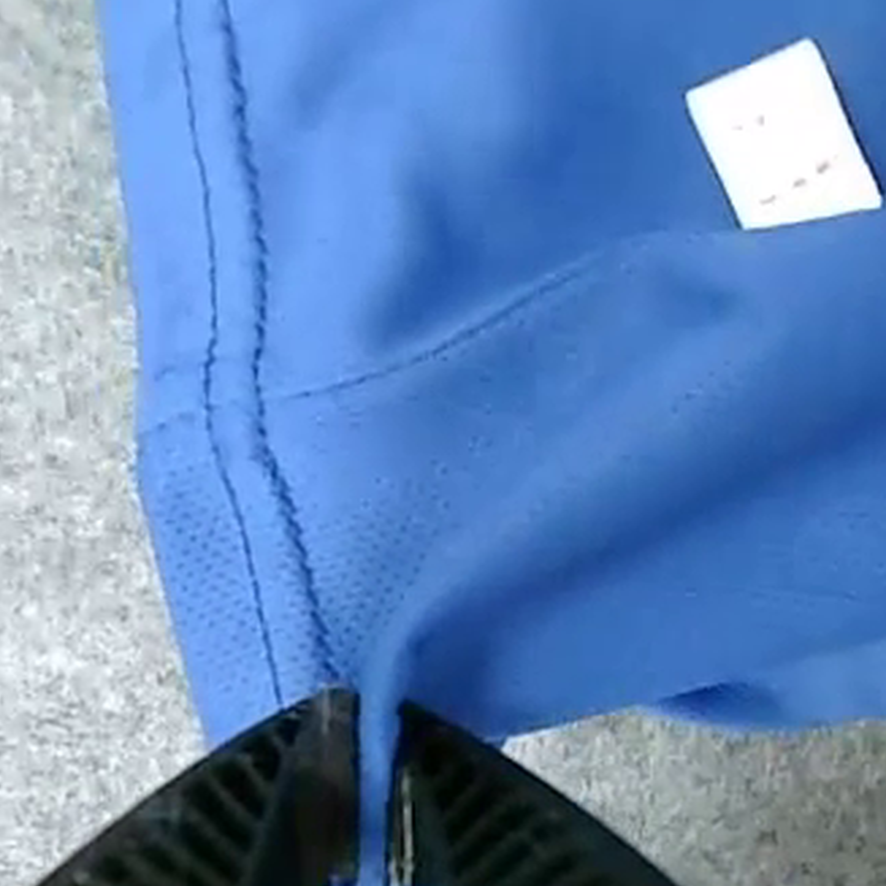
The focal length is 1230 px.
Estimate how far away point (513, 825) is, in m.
0.108
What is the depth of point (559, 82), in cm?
15.9
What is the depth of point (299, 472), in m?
0.164
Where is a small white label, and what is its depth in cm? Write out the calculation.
Position in the image: (784, 139)
Edges: (747, 66), (813, 220)
Apparent size = √((813 - 747)² + (220 - 66)²) = 168 px
Physical size ≈ 2.1 cm
Depth = focal length × physical size / apparent size = 1230 × 2.1 / 168 = 15.4 cm
